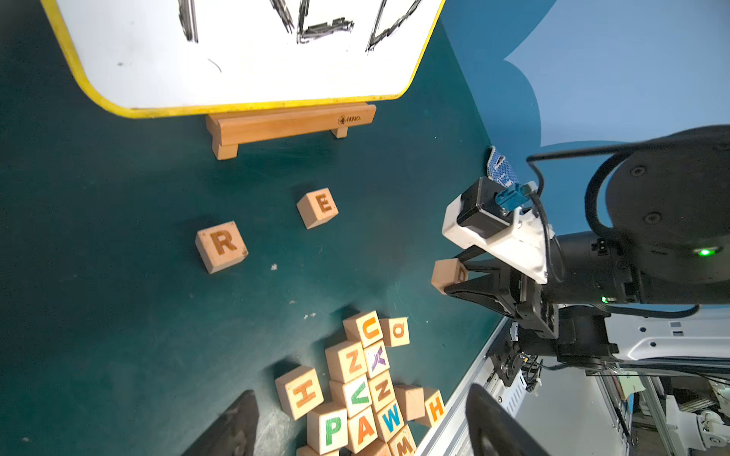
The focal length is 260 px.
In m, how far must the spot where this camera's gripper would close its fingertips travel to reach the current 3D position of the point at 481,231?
0.156

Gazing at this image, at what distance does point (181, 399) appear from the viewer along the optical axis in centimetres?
19.6

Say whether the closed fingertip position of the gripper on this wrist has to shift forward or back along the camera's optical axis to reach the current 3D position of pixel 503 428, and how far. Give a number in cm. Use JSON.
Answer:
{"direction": "back", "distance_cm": 2.4}

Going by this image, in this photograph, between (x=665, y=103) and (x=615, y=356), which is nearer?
(x=615, y=356)

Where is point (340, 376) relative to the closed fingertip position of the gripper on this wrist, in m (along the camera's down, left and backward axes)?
(0.070, 0.020, -0.153)

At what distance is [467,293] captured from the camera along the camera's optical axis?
0.275 metres

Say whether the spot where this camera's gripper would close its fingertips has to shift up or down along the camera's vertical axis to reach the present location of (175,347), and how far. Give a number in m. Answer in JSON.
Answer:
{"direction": "down", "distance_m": 0.025}

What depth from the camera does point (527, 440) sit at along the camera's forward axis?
67mm

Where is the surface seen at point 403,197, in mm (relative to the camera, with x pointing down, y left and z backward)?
(-65, -66, -389)

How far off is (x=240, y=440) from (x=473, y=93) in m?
0.734

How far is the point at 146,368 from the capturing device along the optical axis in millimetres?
188

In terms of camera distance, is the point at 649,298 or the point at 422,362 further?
the point at 422,362

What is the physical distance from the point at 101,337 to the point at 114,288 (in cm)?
3.2

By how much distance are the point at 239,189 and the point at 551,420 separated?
679mm

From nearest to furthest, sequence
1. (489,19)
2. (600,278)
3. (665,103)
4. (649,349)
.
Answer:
(600,278) < (649,349) < (665,103) < (489,19)

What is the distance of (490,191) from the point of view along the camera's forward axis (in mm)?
195

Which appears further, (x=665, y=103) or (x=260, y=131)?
(x=665, y=103)

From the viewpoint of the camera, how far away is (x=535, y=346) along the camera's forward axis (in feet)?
1.475

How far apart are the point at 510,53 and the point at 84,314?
0.763 meters

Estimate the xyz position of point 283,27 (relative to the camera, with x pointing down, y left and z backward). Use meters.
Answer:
(-0.155, 0.059, -0.196)

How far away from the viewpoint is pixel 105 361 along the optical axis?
17.7 centimetres

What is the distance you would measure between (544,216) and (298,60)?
9.19 inches

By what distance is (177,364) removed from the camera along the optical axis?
0.198m

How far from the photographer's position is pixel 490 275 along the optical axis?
0.253 meters

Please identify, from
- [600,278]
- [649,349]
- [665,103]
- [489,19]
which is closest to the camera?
[600,278]

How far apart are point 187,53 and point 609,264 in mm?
336

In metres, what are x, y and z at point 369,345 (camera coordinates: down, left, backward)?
(0.101, -0.010, -0.271)
